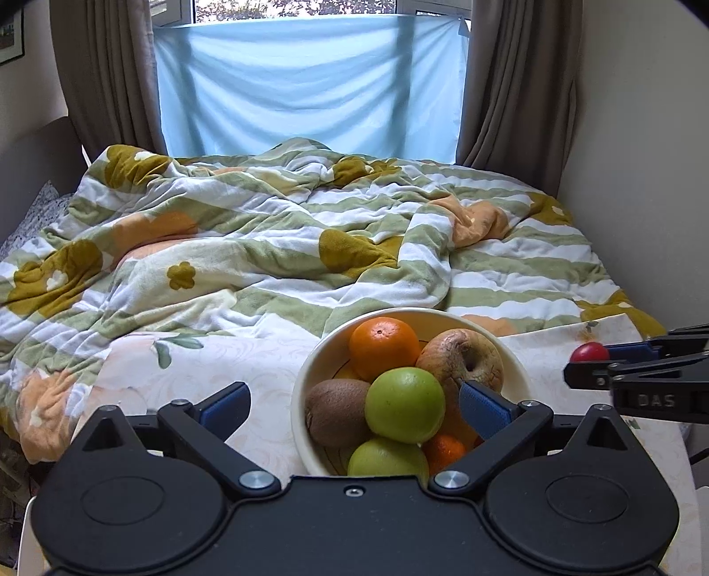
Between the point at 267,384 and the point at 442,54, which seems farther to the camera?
the point at 442,54

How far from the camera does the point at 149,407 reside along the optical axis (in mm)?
256

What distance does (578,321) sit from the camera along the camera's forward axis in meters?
0.50

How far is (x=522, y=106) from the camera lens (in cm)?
98.0

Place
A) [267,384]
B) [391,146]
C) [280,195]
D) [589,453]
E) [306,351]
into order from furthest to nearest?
[391,146] > [280,195] > [306,351] > [267,384] > [589,453]

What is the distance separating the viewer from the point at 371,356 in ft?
0.84

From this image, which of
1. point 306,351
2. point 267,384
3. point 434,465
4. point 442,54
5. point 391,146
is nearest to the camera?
point 434,465

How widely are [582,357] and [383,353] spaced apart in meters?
0.15

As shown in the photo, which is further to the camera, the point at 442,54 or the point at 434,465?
the point at 442,54

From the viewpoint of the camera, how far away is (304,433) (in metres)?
0.22

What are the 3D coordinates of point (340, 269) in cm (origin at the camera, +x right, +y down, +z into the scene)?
(-2.7, -8.1, 65.7)

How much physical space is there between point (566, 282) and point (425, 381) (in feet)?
2.17

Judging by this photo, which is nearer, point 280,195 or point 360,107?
point 280,195

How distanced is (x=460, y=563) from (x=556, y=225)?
101.6cm

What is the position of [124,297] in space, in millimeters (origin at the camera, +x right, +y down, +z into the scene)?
(-482, -26, 572)

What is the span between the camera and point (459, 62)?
1020 mm

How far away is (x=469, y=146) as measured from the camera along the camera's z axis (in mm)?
1174

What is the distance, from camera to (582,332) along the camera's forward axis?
333 mm

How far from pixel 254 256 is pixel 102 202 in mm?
587

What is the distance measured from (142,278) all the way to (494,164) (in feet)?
4.20

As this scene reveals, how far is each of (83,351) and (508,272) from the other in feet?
3.10

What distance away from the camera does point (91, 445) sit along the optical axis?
6.4 centimetres

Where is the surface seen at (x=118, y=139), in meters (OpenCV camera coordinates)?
(-0.975, -0.705, 0.969)
